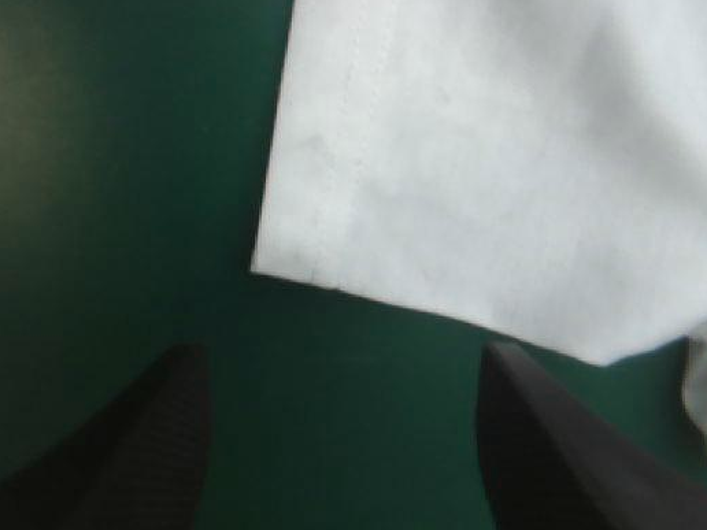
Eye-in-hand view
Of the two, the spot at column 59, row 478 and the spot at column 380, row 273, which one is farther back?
The spot at column 380, row 273
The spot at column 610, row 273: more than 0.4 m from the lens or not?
No
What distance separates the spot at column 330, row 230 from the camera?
Roughly 0.151 m
